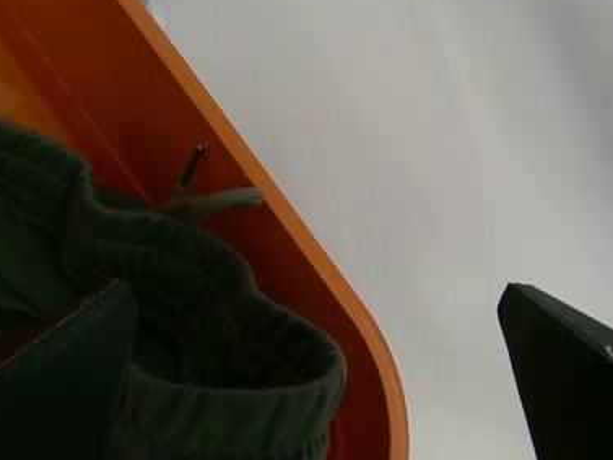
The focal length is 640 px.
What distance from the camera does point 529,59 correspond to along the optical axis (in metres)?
0.54

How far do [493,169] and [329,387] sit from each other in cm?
36.3

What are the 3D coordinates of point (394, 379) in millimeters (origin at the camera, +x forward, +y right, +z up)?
(240, 33, -56)

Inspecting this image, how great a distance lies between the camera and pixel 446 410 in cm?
42.6

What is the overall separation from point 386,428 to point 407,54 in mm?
341

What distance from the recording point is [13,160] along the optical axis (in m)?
0.28

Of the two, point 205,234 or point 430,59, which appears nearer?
point 205,234

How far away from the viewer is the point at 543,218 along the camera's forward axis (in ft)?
1.63

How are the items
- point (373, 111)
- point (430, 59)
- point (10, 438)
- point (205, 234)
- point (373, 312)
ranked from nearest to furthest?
point (10, 438) → point (205, 234) → point (373, 312) → point (373, 111) → point (430, 59)

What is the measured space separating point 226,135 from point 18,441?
0.539 feet

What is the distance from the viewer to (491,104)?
20.14 inches

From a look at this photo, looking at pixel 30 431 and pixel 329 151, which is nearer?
pixel 30 431

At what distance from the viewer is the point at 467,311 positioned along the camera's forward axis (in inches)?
17.77

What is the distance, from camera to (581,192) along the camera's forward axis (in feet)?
1.70

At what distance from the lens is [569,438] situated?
0.362 ft

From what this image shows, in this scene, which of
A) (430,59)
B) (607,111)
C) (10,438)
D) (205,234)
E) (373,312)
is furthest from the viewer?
(607,111)

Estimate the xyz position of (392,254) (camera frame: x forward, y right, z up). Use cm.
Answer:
(44.4, 6.1, -1.7)

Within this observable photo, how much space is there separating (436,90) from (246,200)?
30.4cm

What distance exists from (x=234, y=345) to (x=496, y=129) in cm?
35.4

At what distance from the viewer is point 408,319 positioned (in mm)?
435

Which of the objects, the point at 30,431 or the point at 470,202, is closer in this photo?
the point at 30,431

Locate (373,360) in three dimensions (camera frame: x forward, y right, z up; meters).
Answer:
(0.238, 0.025, -0.049)

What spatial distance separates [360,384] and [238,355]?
2.06 inches
